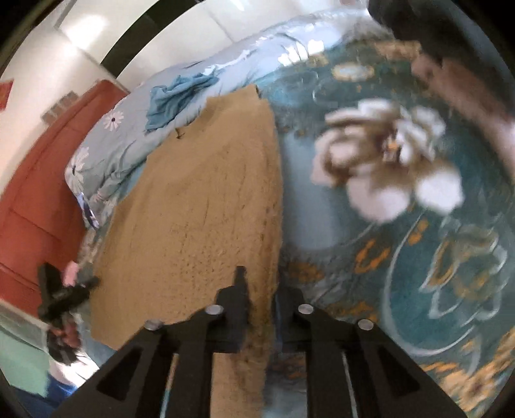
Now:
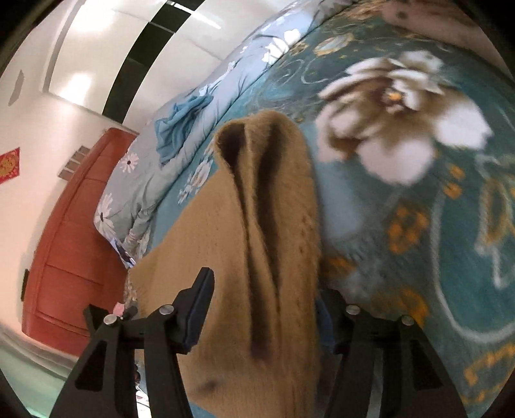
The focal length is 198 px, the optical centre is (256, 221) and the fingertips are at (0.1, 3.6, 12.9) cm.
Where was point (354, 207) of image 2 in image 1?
[332, 228]
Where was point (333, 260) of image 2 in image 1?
[304, 265]
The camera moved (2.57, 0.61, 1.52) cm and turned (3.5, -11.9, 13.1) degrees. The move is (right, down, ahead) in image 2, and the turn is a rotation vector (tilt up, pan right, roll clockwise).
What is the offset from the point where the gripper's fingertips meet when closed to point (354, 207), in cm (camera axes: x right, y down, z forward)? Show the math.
Same point in image 1: (332, 228)
Lens distortion: too large to triangulate
Depth by eye ~ 11.1 cm
Right of the camera ~ 6.0 cm
Down from the camera ~ -0.8 cm
Offset = (right, down, depth) - fingertips = (6.0, -0.8, 11.1) - (0.1, 3.6, 12.9) = (5.9, -4.4, -1.8) cm
Would the fingertips close on that exact spot? no
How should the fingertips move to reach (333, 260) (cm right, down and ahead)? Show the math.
Same point in image 1: (304, 265)
Lens distortion: small
With the camera's turn undone = (304, 265) rotated by (-3.5, 11.9, -13.1) degrees = (363, 264)
Disparity in x = 363 - 333 = 30 px
Pixels from centre = 363 - 256 = 107 px
Depth = (focal length * move right - pixels from centre * move ahead) / disparity = (198 * 2.57 - 107 * 1.52) / 30 = (508.86 - 162.64) / 30 = 346.22 / 30 = 11.5 cm
Right of the camera ~ 4.8 cm
Down from the camera ~ 2.5 cm
Offset = (right, down, depth) - fingertips = (4.8, 2.5, 11.5) - (0.1, 3.6, 12.9) = (4.7, -1.1, -1.4) cm
Would the fingertips close on that exact spot? maybe
